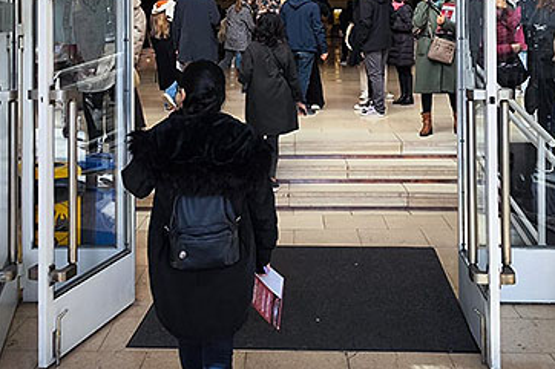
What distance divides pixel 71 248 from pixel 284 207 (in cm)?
334

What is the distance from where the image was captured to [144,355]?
12.9 feet

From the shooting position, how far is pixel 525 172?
4.74m

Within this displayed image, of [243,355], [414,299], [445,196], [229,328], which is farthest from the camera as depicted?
[445,196]

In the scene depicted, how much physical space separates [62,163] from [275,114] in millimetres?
2674

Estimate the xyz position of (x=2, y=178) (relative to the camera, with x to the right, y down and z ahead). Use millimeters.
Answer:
(-1210, -27, 4150)

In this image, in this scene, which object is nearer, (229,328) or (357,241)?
(229,328)

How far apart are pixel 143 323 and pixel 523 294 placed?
189 cm

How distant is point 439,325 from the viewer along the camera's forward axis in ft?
14.1

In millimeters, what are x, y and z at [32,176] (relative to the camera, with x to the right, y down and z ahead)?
(-1108, -35, 4273)

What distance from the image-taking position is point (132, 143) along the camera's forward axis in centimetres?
278

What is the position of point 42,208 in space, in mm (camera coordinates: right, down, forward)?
(-942, 98, 3776)

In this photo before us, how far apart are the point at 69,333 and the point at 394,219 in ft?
10.7

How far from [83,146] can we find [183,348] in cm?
165

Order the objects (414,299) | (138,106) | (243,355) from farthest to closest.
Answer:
(138,106), (414,299), (243,355)

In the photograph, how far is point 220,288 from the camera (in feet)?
8.95

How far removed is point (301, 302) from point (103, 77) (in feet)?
4.83

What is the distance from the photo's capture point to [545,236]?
15.6 feet

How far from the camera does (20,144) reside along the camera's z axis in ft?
14.1

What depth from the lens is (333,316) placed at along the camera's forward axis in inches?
175

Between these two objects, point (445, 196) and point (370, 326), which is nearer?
point (370, 326)

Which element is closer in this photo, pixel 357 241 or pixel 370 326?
pixel 370 326

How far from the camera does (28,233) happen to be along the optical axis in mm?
4708
